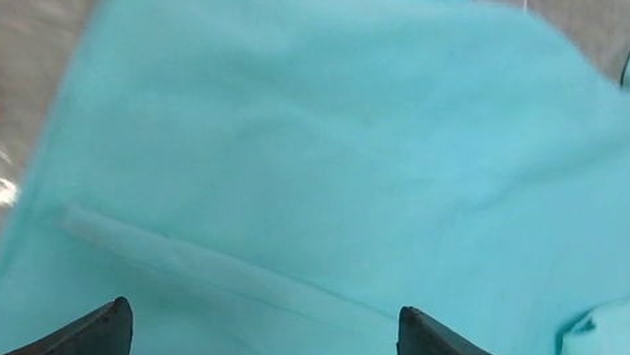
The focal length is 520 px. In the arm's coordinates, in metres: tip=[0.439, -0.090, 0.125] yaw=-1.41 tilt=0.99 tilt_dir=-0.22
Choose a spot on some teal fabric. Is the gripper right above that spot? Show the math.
Teal fabric: pixel (302, 143)
Going straight down, the gripper lands at: (157, 291)
Error right in the image ≈ 0.077 m
Error up in the image ≈ 0.078 m
Image right, in the arm's axes = (cos(yaw), sin(yaw)) = (cos(-1.41), sin(-1.41)) = (0.160, -0.987)
Image up, in the arm's axes = (-sin(yaw), cos(yaw)) = (0.987, 0.160)
Move = error right × image right + error up × image up = 0.077 × (0.160, -0.987) + 0.078 × (0.987, 0.160) = (0.089, -0.064) m
Goal = tip + move = (0.439, -0.090) + (0.089, -0.064) = (0.528, -0.154) m
Distance to move = √(0.089² + (-0.064)²) = 0.110 m
Lined up (within 0.02 m)? 0.110 ≥ 0.02, so no
